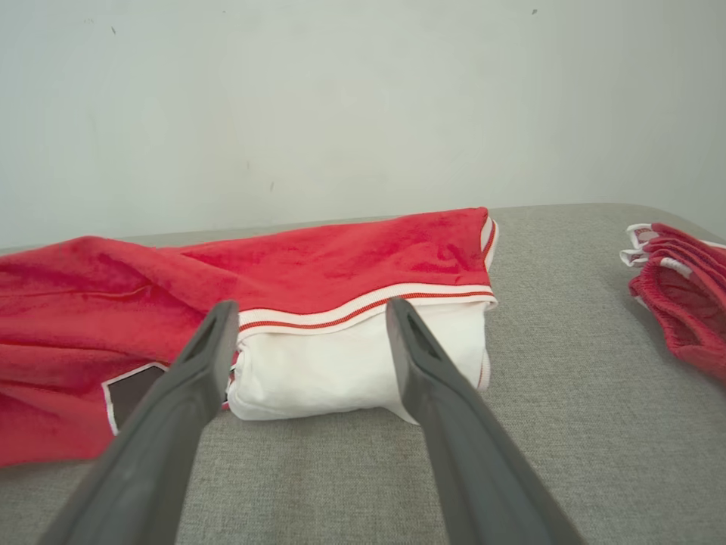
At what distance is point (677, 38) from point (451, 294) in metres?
0.595

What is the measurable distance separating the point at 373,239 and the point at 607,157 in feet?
1.765

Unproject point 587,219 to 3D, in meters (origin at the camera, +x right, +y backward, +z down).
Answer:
(0.240, -0.421, -0.056)

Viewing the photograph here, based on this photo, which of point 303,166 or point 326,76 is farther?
point 303,166

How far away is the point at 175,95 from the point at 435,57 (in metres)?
0.383

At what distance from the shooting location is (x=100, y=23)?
49.9 cm

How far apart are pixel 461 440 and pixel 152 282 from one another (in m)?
0.218

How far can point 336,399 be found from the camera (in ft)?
0.591

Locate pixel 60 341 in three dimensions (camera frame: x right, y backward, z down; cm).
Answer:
(-17.6, -19.2, 4.0)

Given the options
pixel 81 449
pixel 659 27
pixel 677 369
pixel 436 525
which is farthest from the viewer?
pixel 659 27

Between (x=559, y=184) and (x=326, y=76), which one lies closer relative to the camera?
(x=326, y=76)

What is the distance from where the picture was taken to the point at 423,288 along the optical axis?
0.700 ft

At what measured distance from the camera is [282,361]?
18.7cm

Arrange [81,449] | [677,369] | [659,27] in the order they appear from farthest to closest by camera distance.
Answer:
1. [659,27]
2. [677,369]
3. [81,449]

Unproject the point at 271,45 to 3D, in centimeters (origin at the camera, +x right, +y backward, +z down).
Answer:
(-12.8, -52.4, -31.7)

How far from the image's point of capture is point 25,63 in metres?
0.514

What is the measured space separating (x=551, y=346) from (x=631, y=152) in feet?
1.716

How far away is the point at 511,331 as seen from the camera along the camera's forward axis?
24.8 cm

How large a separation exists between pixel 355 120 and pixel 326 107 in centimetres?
4.7

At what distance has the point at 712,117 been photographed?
1.915 feet

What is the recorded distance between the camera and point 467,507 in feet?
0.199

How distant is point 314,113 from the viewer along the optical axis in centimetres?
56.5

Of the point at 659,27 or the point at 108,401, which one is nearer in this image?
the point at 108,401
